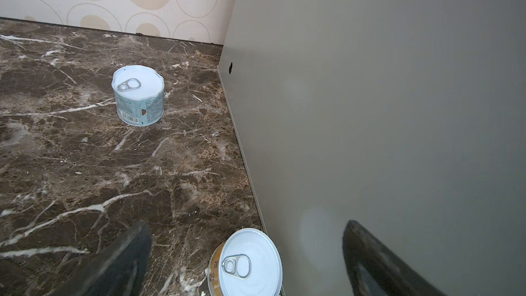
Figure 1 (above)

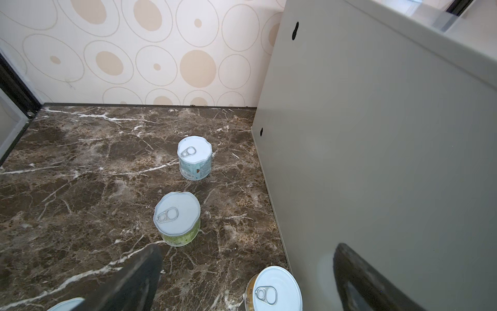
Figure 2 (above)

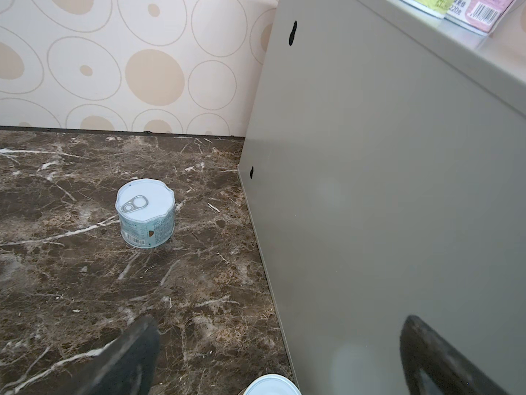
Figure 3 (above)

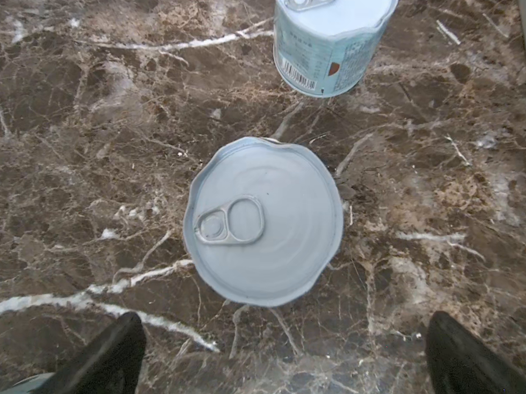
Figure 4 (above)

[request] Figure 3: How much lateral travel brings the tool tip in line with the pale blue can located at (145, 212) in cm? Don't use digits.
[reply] eighteen centimetres left
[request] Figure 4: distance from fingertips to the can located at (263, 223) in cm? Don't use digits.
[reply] five centimetres
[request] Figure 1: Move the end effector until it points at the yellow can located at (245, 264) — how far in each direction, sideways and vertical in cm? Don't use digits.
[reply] zero centimetres right, then fourteen centimetres down
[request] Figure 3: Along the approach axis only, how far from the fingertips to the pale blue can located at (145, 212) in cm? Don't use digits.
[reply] twenty-three centimetres
